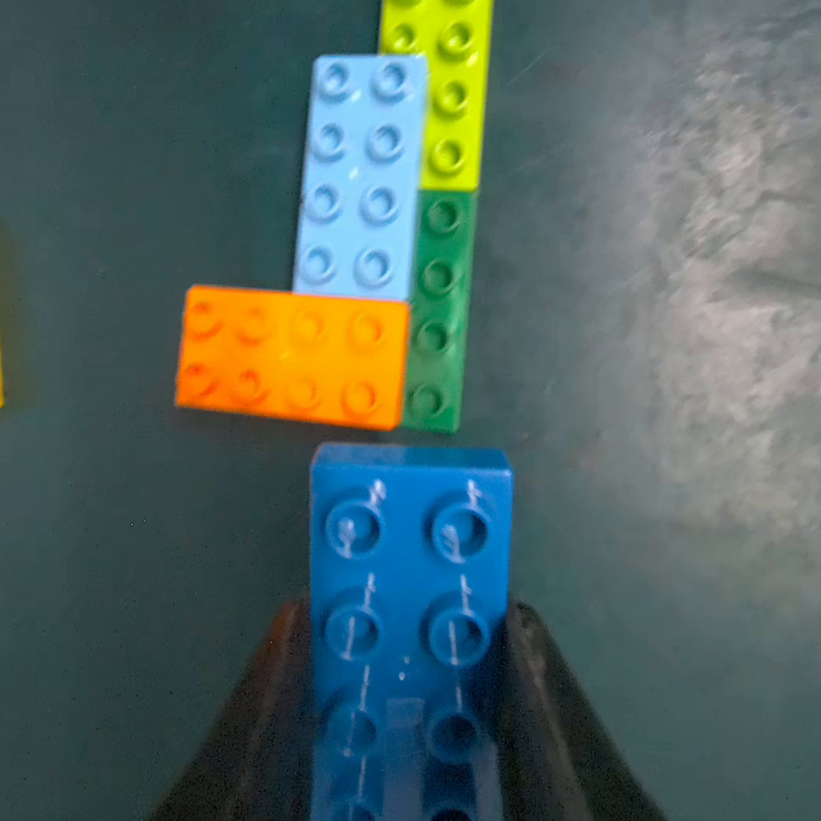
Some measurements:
Suppose wrapping paper unrolled sideways across the frame reached the orange brick at (292, 355) first and the lime brick at (439, 69) second. Which edge, left or right, did it start at?
[A] right
[B] left
=> B
From the camera's view, would pushing the lime brick at (439, 69) on its left side make it slide toward the orange brick at (292, 355)?
[A] yes
[B] no
=> B
